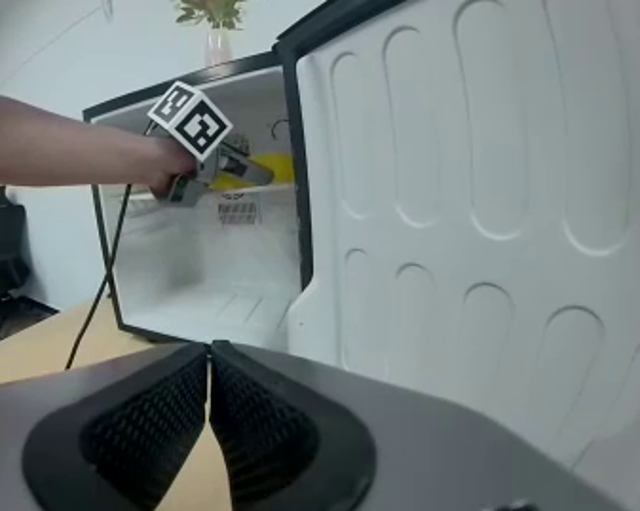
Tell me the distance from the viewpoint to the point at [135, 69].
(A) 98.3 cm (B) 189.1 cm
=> A
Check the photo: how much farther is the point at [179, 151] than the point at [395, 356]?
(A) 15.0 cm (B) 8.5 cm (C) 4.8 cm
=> C
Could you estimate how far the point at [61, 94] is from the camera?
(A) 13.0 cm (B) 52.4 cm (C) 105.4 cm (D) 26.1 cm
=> C
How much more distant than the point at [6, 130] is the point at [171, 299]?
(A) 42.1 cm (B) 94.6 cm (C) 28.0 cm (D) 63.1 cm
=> A
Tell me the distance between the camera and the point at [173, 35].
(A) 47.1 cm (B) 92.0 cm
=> B
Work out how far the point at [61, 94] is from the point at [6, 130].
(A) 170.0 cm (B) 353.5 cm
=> A
